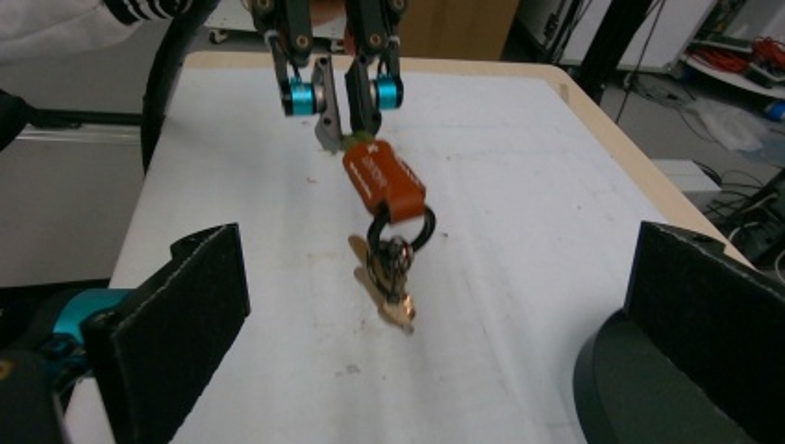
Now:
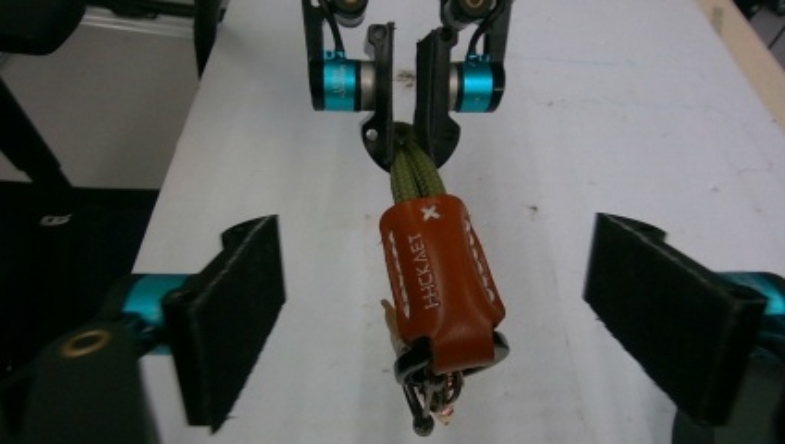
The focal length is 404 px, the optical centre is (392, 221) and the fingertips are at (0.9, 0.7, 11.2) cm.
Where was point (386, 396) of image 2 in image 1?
[339, 396]
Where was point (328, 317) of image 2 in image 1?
[284, 338]
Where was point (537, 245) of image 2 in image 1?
[451, 261]
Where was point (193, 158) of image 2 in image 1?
[152, 223]
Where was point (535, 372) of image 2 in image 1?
[462, 357]
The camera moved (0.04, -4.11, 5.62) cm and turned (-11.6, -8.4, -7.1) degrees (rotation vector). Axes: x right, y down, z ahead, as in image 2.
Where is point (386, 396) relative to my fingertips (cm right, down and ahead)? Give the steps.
Same point in image 1: (339, 396)
Lens distortion: small
With the camera's turn undone = (339, 396) rotated by (11.6, 8.4, 7.1) degrees = (385, 301)
Shift in y = 301 − 396 = -95 px
Pixels from centre = 301 − 221 = 80 px
Depth = (focal length × move down − pixels from centre × move ahead) ÷ shift = (404 × (-4.11) − 80 × 5.62) ÷ (-95) = (-1660.44 − 449.6) ÷ (-95) = -2110.04 ÷ (-95) = 22.2 cm
Right of the camera = (x − centre x) × depth ÷ focal length = (386 − 392) × 22.2 ÷ 404 = -0.3 cm
Down from the camera = (y − centre y) × depth ÷ focal length = (396 − 221) × 22.2 ÷ 404 = 9.6 cm
From the fingertips = (right, down, depth) − fingertips = (-0.3, 9.6, 22.2) − (0.9, 0.7, 11.2) = (-1.2, 8.9, 11.0) cm
Between the fingers? no
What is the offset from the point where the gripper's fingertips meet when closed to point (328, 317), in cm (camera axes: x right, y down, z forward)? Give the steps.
Same point in image 1: (284, 338)
Lens distortion: small
With the camera's turn undone = (284, 338) rotated by (11.6, 8.4, 7.1) degrees = (340, 242)
Shift in y = 242 − 317 = -75 px
Pixels from centre = 242 − 221 = 21 px
Depth = (focal length × move down − pixels from centre × move ahead) ÷ shift = (404 × (-4.11) − 21 × 5.62) ÷ (-75) = (-1660.44 − 118.02) ÷ (-75) = -1778.46 ÷ (-75) = 23.7 cm
Right of the camera = (x − centre x) × depth ÷ focal length = (328 − 392) × 23.7 ÷ 404 = -3.8 cm
Down from the camera = (y − centre y) × depth ÷ focal length = (317 − 221) × 23.7 ÷ 404 = 5.6 cm
From the fingertips = (right, down, depth) − fingertips = (-3.8, 5.6, 23.7) − (0.9, 0.7, 11.2) = (-4.7, 4.9, 12.5) cm
Between the fingers? no
